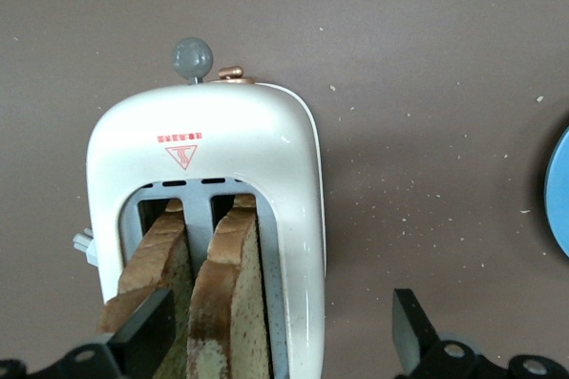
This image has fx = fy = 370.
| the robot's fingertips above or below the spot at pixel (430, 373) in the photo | above |
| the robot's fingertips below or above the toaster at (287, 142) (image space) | below |
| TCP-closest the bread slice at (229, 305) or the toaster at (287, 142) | bread slice |
